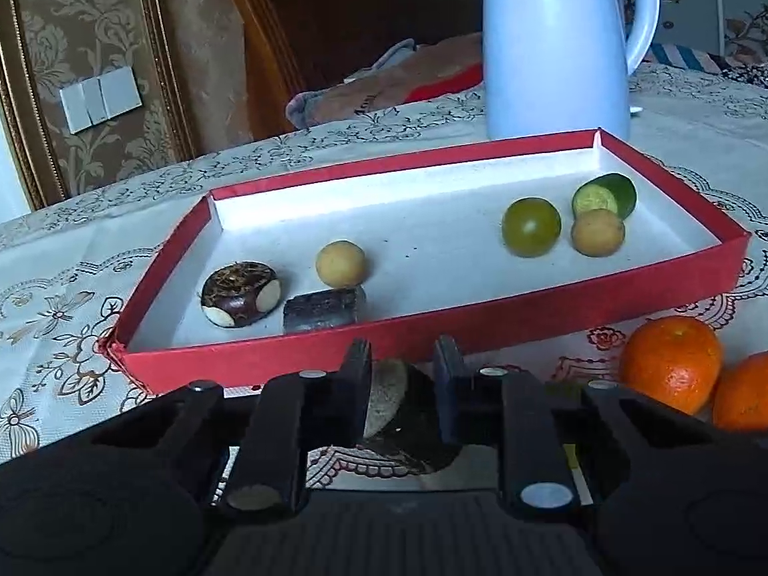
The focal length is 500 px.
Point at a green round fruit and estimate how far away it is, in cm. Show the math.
Location: (530, 221)
Opposite edges: (501, 227), (561, 227)
Size in pixels = 561 - 501 = 60 px
Actual size: about 3.5 cm
Depth = focal length * actual size / size in pixels = 500 * 3.5 / 60 = 29.2 cm
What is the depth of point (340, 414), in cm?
10.2
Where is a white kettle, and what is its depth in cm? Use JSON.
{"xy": [559, 61], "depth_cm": 41.4}
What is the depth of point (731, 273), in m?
0.219
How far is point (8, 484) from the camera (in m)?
0.049
